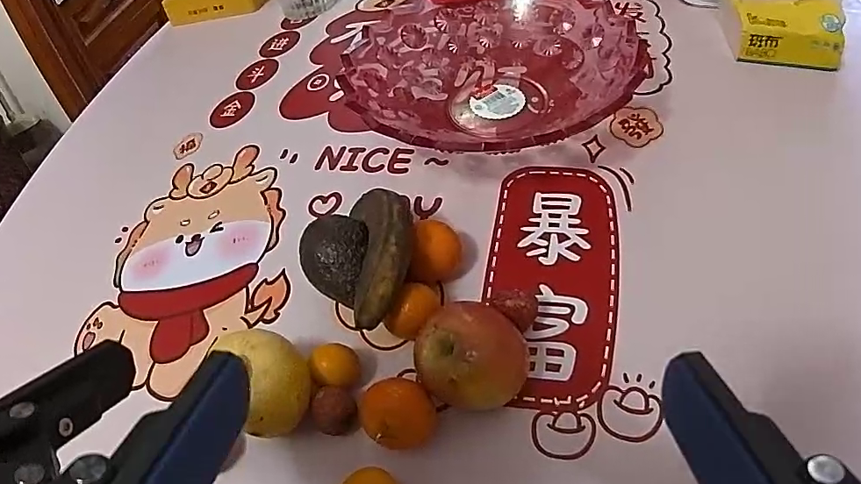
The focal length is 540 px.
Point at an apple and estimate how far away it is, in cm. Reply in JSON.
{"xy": [470, 354], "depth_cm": 29.2}
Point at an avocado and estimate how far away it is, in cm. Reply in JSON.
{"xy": [333, 239], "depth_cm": 36.2}
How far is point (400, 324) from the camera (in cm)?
33.6
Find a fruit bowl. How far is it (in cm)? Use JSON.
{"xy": [509, 69], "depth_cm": 54.6}
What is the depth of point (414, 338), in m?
0.344
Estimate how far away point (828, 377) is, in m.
0.290
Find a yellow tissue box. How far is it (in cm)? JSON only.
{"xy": [783, 14], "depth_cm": 48.0}
